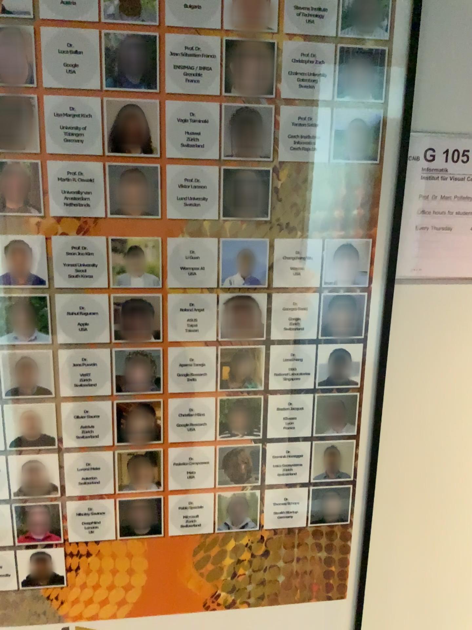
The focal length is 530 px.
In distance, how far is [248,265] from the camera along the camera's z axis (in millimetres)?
754

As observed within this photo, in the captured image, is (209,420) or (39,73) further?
(209,420)

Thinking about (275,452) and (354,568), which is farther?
(354,568)

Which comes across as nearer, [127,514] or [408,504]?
[127,514]

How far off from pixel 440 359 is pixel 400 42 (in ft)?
1.57

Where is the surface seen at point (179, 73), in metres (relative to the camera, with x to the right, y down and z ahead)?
(-0.07, -0.30, 0.68)

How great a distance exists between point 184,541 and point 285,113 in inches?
26.2

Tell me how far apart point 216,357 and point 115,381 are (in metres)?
0.15

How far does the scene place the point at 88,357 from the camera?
0.75m

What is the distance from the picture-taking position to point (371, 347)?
2.66ft

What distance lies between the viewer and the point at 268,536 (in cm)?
86

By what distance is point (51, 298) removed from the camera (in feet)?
2.39

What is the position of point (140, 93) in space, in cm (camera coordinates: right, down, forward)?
(-12, -28, 68)

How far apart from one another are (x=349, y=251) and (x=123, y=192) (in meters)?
0.33

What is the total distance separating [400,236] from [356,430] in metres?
0.31

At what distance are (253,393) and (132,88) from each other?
0.46 m

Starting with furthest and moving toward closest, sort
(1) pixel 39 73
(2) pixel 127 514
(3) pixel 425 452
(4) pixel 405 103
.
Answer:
(3) pixel 425 452, (2) pixel 127 514, (4) pixel 405 103, (1) pixel 39 73

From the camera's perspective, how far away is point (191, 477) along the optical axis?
819 mm

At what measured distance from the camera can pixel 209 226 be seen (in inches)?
28.9

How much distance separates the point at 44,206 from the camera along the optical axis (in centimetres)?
70

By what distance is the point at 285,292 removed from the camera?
77cm

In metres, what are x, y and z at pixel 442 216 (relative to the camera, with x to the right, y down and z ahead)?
(0.31, -0.14, 0.80)

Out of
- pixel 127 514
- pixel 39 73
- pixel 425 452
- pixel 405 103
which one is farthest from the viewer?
pixel 425 452
